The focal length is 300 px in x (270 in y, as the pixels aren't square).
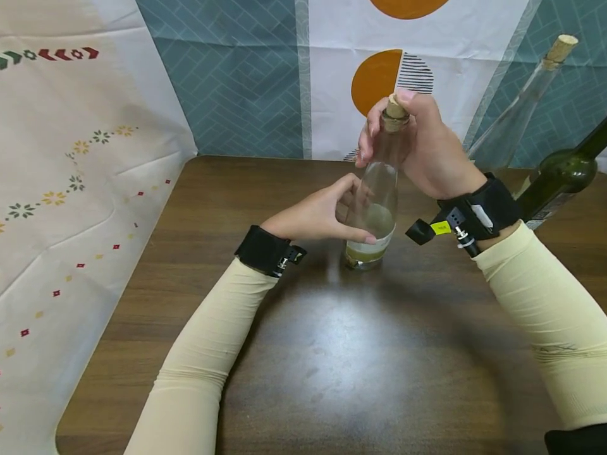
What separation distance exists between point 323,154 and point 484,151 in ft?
1.11

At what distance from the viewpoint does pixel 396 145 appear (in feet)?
0.98

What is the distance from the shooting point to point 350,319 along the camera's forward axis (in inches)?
18.70

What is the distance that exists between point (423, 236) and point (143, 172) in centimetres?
62.6

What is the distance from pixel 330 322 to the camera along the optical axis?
0.48 metres

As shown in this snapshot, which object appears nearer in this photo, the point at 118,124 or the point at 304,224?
the point at 304,224

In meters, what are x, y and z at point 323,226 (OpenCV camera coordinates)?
(0.027, -0.002, 0.395)

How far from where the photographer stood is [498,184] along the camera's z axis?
0.27 metres

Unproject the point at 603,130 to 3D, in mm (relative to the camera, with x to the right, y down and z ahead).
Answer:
(387, -139, 337)

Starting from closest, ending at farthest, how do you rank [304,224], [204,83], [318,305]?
[304,224] → [318,305] → [204,83]

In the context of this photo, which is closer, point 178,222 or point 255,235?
point 255,235

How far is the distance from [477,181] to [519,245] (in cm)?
8.5

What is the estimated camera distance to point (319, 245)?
54.8cm

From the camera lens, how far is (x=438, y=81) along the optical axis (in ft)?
1.69

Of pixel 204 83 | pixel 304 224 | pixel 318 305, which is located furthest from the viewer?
pixel 204 83

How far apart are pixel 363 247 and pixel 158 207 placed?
544 millimetres

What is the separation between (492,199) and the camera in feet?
0.88

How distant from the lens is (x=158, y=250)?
574 mm

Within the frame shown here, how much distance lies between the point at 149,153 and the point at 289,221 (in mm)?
439

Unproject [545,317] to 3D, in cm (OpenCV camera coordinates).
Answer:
(24.7, 10.3, 27.4)

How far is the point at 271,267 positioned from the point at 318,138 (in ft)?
1.23

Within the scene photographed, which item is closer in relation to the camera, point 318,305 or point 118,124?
point 318,305

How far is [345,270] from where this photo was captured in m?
0.53
